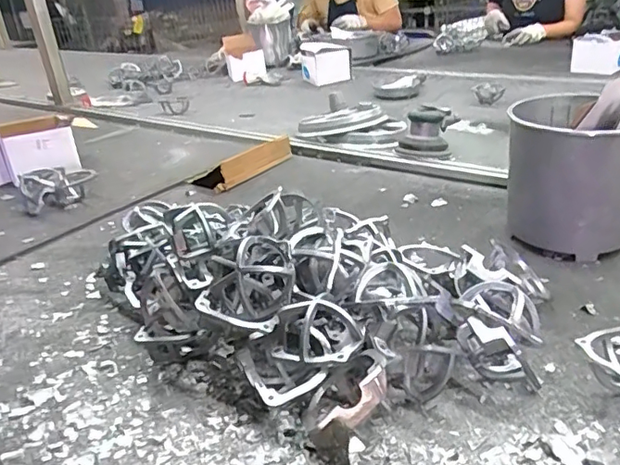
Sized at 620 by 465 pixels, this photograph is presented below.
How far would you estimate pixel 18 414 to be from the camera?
1.726ft

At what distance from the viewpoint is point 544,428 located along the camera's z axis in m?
0.458

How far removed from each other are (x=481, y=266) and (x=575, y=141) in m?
0.205

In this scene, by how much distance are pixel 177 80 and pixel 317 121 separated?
3.388ft

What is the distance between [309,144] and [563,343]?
74.4 cm

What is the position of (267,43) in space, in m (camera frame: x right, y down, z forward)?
(-0.153, -0.682, 1.968)

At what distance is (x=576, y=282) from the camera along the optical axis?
2.136ft

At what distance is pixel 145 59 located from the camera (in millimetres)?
2232

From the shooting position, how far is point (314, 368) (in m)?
0.492

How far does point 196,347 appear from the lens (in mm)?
587

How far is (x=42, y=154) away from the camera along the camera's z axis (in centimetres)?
112.6

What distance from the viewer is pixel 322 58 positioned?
179.3 centimetres

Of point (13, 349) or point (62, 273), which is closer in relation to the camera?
point (13, 349)

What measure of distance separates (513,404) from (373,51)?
1888 millimetres

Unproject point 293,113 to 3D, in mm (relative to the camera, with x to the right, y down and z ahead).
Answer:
(-47, -344, 1568)

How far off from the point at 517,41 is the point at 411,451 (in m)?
2.254

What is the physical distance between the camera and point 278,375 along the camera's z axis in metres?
0.538

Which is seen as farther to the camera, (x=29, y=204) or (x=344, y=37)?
(x=344, y=37)

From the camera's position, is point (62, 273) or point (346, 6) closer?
point (62, 273)

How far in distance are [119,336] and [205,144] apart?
0.726 metres

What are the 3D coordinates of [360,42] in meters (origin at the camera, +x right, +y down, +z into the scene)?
(0.199, -0.740, 2.105)

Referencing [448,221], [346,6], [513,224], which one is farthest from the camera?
[346,6]

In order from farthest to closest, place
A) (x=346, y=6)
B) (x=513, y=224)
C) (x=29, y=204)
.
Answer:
(x=346, y=6) > (x=29, y=204) > (x=513, y=224)
